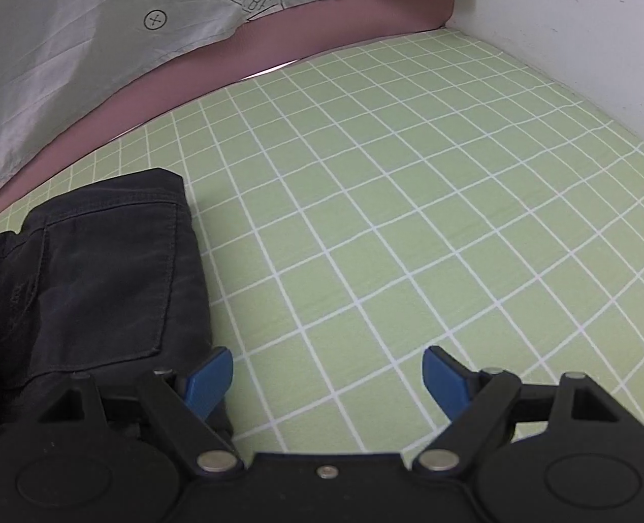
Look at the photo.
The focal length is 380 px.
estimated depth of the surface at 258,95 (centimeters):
41.9
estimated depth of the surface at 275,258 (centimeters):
26.6
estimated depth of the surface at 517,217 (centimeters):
25.8
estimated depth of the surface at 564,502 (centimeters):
4.0
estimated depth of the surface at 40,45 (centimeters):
29.8
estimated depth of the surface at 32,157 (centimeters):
38.0
